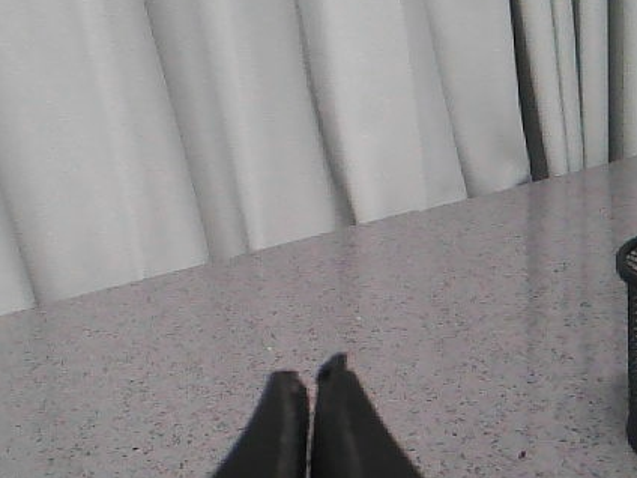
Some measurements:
Measured in 3D, the distance from point (576, 343) to point (516, 113) is 374 mm.
Measured in 3D, the distance from point (597, 444) to point (178, 341) is 298 mm.
Measured in 3D, the distance from point (433, 127) to point (95, 17) is 337 mm.
Point (178, 341) is at a depth of 550 mm.
From the lens, point (597, 444) is about 384 mm away.
